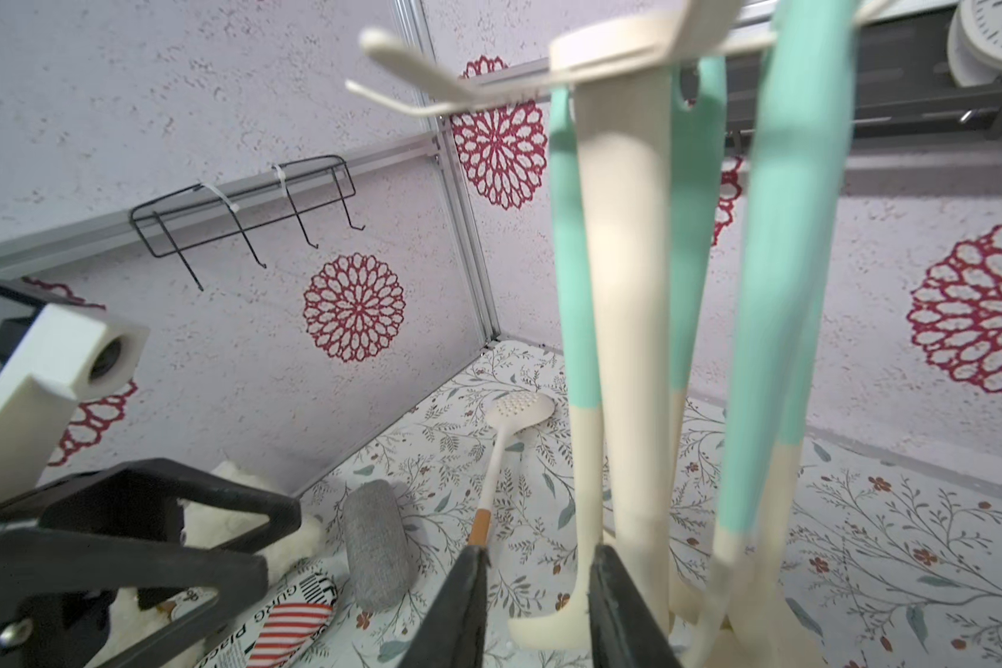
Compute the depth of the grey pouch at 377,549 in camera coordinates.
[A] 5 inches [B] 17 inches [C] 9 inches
B
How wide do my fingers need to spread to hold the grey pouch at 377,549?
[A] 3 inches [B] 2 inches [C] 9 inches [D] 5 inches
A
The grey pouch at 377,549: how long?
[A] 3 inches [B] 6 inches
B
